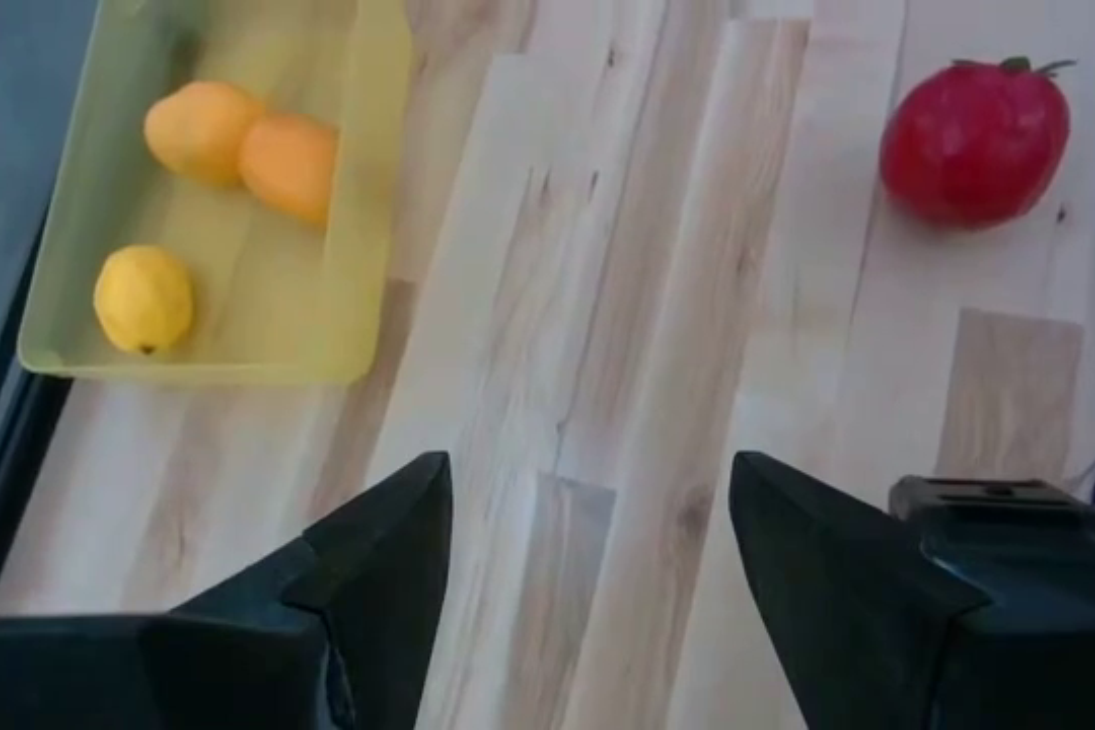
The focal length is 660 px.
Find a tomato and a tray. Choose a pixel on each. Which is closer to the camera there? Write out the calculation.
Tomato: at (978, 130), depth: about 24.6 cm
Tray: at (315, 53), depth: about 43.2 cm
Depths: 24.6 < 43.2
Answer: tomato
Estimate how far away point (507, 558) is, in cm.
32.1
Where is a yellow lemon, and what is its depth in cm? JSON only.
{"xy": [144, 282], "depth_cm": 37.4}
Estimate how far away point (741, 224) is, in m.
0.327
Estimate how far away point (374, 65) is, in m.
0.355
